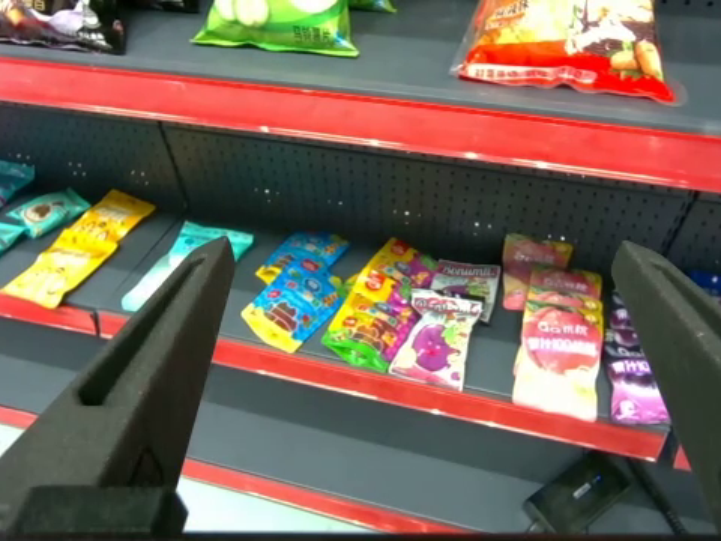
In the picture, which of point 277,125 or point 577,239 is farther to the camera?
point 577,239

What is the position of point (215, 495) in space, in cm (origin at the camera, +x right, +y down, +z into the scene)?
(-29.1, 45.4, 100.0)

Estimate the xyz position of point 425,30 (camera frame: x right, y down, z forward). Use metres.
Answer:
(0.070, -0.251, 0.514)

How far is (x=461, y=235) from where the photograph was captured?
2.726 feet

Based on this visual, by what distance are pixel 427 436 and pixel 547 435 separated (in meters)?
0.386

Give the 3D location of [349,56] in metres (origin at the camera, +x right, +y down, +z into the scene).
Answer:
(-0.010, -0.201, 0.466)

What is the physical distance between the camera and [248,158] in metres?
0.848

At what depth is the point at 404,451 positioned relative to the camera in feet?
3.165

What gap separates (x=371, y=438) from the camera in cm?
98.6

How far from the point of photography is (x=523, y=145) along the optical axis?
381 millimetres

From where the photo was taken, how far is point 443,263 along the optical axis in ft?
2.662

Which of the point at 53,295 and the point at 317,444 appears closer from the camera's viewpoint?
the point at 53,295

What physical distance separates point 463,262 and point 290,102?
515 mm

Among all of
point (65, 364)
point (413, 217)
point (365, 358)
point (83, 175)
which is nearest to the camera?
point (365, 358)

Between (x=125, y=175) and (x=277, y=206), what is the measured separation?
12.03 inches

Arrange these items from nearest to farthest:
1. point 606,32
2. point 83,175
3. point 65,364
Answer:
point 606,32 < point 83,175 < point 65,364

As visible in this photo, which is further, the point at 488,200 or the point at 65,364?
the point at 65,364

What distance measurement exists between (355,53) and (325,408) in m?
0.763

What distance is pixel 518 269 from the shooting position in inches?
31.14

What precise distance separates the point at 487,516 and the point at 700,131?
0.765 metres

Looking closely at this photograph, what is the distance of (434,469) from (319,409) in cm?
26.9

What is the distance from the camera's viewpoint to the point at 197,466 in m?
0.972

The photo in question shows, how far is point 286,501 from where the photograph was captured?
947 millimetres
